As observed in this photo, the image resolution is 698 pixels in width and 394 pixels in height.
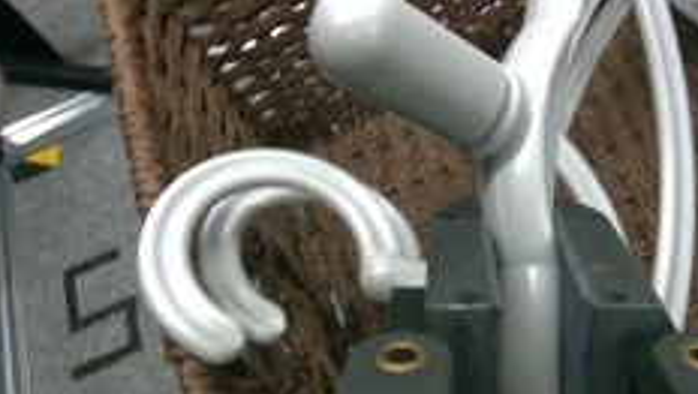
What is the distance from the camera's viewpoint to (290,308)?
0.223 metres

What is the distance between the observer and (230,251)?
0.187 metres

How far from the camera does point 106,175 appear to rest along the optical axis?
1.313 metres

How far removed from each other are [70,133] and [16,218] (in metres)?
0.188

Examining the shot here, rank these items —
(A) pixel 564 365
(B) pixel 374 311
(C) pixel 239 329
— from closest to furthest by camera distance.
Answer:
(A) pixel 564 365 < (C) pixel 239 329 < (B) pixel 374 311

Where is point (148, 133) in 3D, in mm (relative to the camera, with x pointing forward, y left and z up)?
(191, 54, 17)

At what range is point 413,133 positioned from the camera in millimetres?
290

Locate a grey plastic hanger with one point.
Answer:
[515,130]

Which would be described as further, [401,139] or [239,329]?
[401,139]

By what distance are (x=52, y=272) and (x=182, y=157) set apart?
3.792ft

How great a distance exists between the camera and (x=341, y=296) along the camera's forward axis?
0.268 metres

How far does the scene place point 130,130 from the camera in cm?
19.0

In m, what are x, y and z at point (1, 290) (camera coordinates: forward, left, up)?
(1.237, 0.592, -0.163)

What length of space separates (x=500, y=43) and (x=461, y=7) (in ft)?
0.088

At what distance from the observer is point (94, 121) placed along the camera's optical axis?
54.15 inches

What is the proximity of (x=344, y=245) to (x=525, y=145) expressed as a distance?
0.189 metres

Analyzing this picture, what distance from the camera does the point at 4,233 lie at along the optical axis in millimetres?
1302
